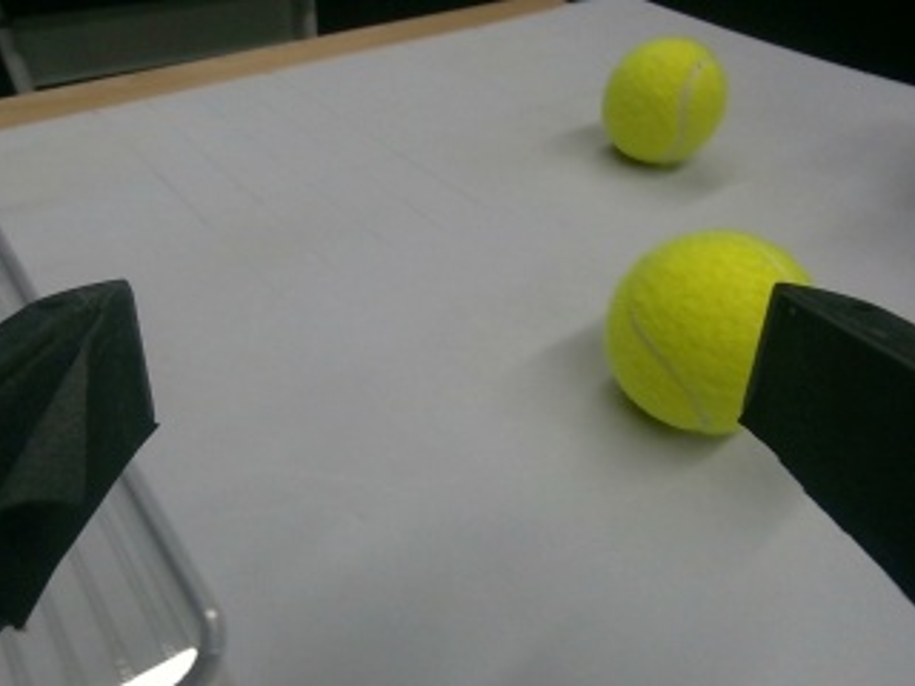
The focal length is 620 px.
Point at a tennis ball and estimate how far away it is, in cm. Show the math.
Pixel: (690, 295)
Edge pixels: (652, 412), (737, 231)
Apparent span = sqrt((737 - 652)^2 + (412 - 231)^2) = 200 px
Physical span ≈ 6.5 cm
Depth = focal length * physical span / apparent span = 620 * 6.5 / 200 = 20.1 cm
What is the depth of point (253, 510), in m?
0.183
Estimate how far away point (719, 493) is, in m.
0.198
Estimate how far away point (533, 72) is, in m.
0.475
